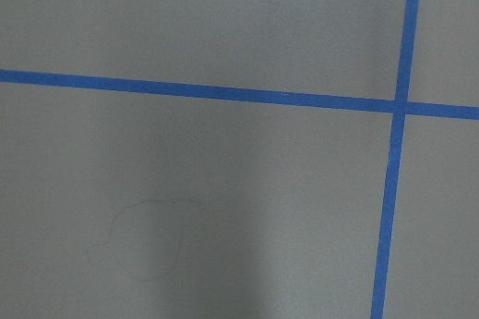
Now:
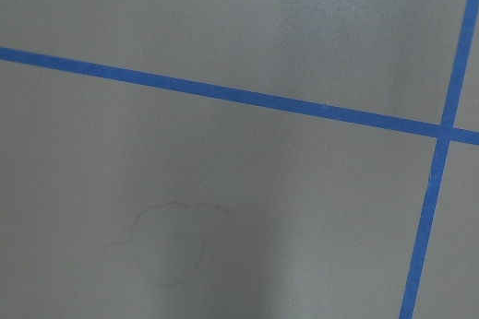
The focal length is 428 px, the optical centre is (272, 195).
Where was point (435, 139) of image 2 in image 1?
[391, 115]
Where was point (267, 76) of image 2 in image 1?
[224, 69]
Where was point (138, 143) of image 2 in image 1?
[108, 146]
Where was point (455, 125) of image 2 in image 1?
[409, 99]
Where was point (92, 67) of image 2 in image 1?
[55, 78]
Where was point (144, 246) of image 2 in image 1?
[124, 245]
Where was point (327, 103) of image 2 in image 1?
[284, 90]
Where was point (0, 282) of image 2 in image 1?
out of view
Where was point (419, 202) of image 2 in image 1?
[382, 176]
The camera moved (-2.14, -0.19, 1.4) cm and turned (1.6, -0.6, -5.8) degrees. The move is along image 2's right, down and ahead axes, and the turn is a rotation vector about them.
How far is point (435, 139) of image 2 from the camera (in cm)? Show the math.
Same point in image 1: (391, 115)
Lens distortion: small
Corrected for the turn = (391, 115) rotated by (-1.6, 0.6, 5.8) degrees = (402, 140)
Parallax in x = 402 − 435 = -33 px
Pixels from centre = 402 − 272 = 130 px
Depth = (focal length × move right − pixels from centre × move ahead) ÷ parallax = (428 × (-2.14) − 130 × 1.4) ÷ (-33) = (-915.92 − 182) ÷ (-33) = -1097.92 ÷ (-33) = 33.3 cm
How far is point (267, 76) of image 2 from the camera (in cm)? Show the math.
Same point in image 1: (224, 69)
Lens distortion: small
Corrected for the turn = (224, 69) rotated by (-1.6, 0.6, 5.8) degrees = (241, 78)
Parallax in x = 241 − 267 = -26 px
Pixels from centre = 241 − 272 = -31 px
Depth = (focal length × move right − pixels from centre × move ahead) ÷ parallax = (428 × (-2.14) − (-31) × 1.4) ÷ (-26) = (-915.92 − (-43.4)) ÷ (-26) = -872.52 ÷ (-26) = 33.6 cm
